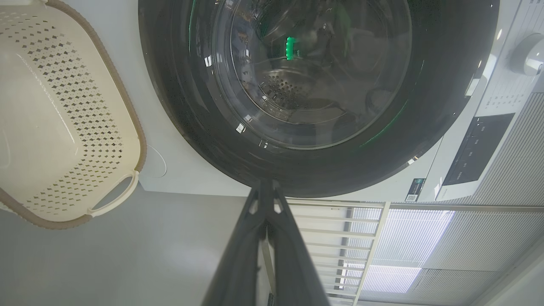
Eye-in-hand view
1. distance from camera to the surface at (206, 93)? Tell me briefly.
The camera is separated from the surface at (206, 93) by 33.0 cm.
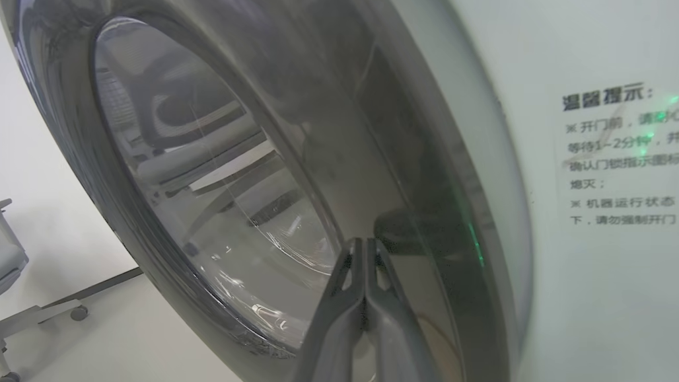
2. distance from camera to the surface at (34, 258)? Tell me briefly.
The camera is separated from the surface at (34, 258) by 144.6 cm.
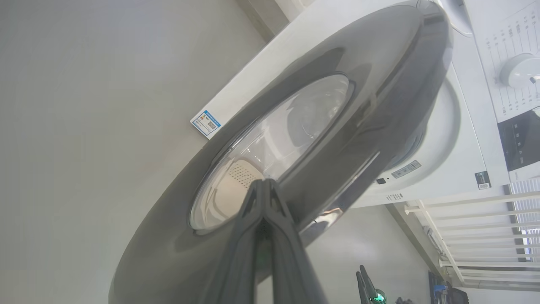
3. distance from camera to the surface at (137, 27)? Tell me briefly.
The camera is separated from the surface at (137, 27) by 65.8 cm.
